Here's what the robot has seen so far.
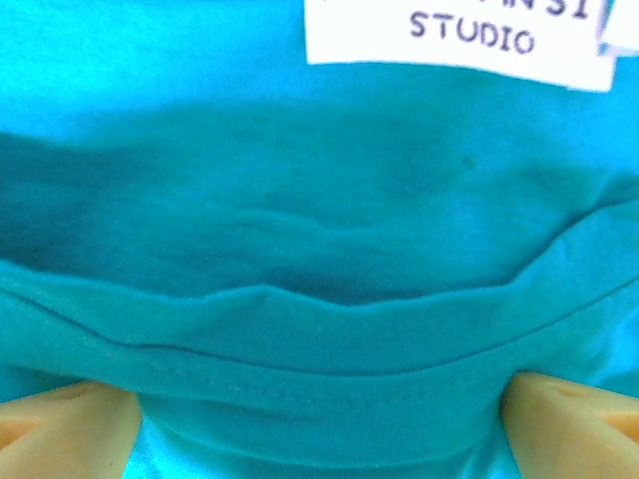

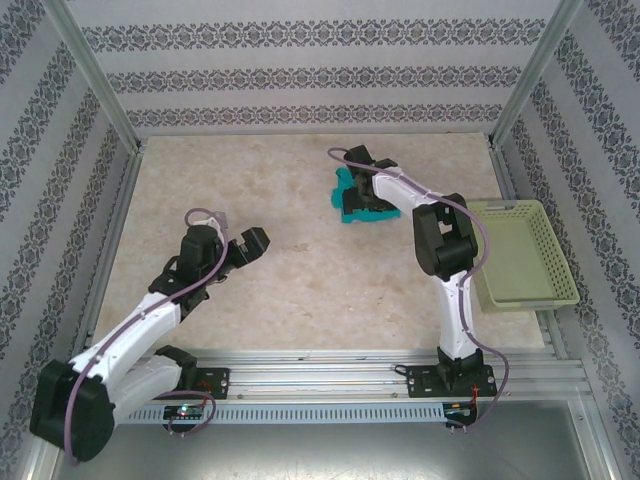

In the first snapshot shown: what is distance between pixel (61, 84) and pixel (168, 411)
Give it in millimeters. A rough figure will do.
75 mm.
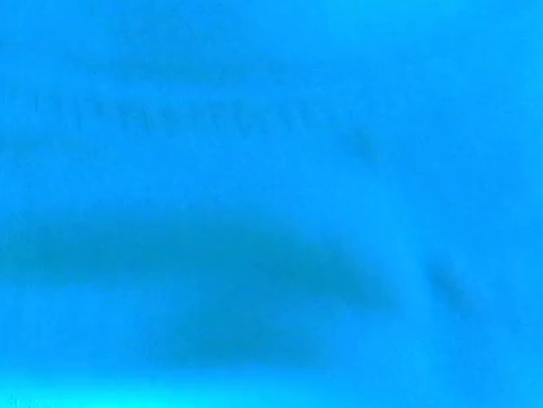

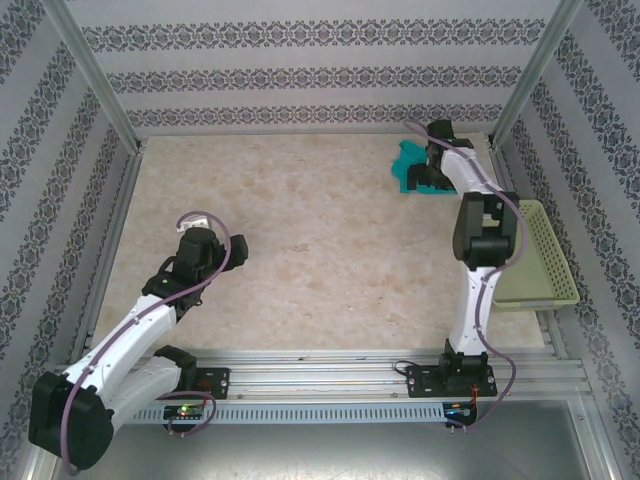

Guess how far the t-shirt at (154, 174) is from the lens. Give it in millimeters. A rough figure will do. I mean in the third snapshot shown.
131 mm.
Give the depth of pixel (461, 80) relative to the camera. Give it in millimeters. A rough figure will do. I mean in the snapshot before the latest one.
150 mm.
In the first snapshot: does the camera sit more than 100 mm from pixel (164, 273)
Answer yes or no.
No.
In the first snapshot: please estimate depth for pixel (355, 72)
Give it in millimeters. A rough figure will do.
81 mm.
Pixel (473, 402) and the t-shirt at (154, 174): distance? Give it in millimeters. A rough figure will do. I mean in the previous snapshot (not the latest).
84 mm.
